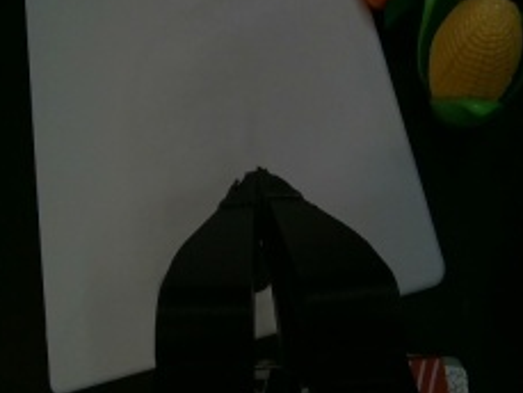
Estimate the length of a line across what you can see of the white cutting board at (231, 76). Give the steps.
True size ≈ 27.7 cm
Opposite edges: (36, 132), (376, 35)
Size in pixels = √((376 − 36)² + (132 − 35)²) = 354 px
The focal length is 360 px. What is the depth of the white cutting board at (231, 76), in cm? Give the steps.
Depth = focal length × true size / size in pixels = 360 × 27.7 / 354 = 28.2 cm
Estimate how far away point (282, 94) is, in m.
0.254
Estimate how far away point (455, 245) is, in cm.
20.9
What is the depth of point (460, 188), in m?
0.215
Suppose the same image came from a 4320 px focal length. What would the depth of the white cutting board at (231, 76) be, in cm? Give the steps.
Depth = focal length × true size / size in pixels = 4320 × 27.7 / 354 = 338.0 cm
